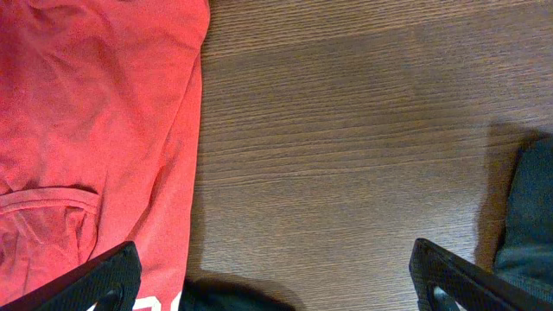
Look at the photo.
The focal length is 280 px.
- Do you know how far the fingertips are from the cloth at (100,73) (centimeters)? Roughly is fine. Don't use digits.
- twenty centimetres
